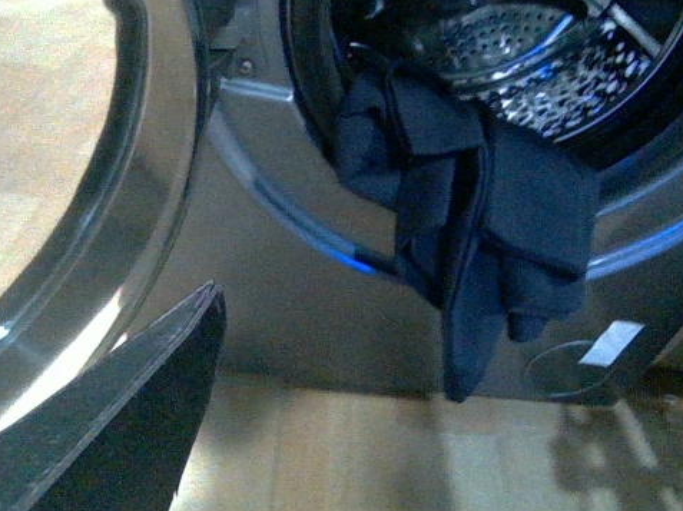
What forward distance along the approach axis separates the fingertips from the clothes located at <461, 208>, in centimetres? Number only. 28
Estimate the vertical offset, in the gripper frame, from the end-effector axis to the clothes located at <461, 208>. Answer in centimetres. down 15
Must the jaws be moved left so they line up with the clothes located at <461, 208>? No
